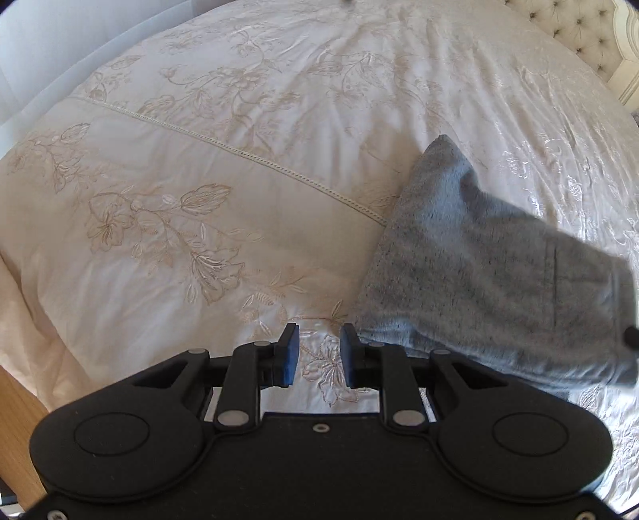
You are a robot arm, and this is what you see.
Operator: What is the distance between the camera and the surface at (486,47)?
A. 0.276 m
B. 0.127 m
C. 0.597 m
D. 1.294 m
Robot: C.
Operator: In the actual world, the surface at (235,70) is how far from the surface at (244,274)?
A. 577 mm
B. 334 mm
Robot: B.
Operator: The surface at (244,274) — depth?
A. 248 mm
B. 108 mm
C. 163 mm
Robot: A.
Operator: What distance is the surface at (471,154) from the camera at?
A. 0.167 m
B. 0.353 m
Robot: B.
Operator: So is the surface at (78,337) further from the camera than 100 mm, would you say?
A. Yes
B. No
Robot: A.
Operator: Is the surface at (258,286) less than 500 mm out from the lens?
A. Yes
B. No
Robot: A.
